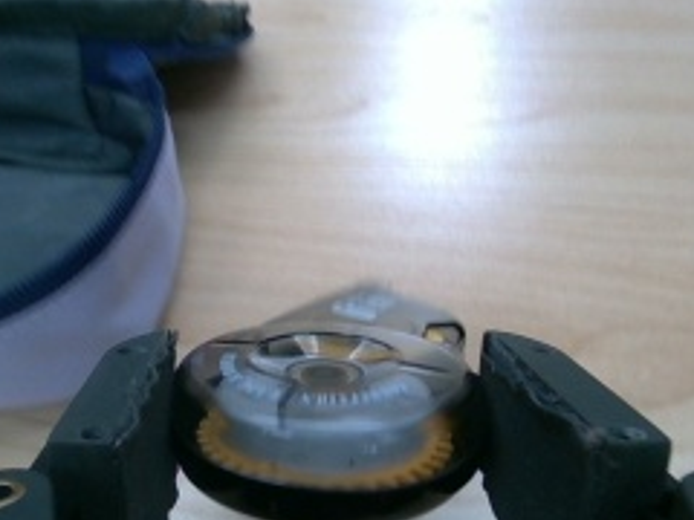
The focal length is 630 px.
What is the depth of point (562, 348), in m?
0.167
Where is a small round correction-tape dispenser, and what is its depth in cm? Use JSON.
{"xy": [322, 420], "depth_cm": 8.6}
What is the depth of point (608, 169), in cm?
20.5
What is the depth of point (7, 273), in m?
0.180
